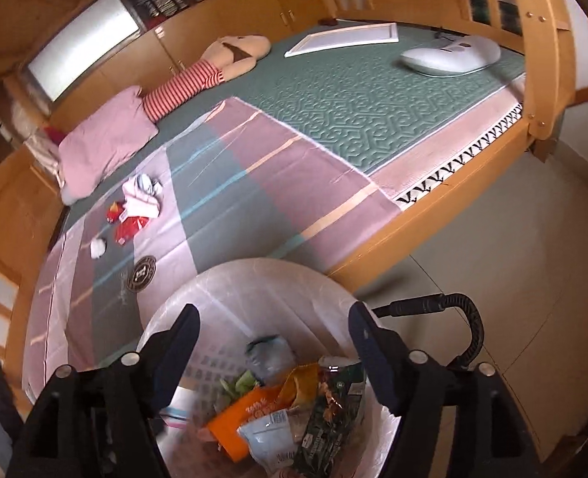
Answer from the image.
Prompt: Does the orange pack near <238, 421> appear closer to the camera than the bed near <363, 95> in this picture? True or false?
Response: True

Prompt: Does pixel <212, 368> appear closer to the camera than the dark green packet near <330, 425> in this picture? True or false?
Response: False

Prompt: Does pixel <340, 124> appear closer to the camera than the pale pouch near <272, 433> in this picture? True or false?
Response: False

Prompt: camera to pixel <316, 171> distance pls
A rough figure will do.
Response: 42 cm

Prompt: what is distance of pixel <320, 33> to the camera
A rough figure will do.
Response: 109 cm

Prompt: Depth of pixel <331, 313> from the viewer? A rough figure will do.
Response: 21 cm

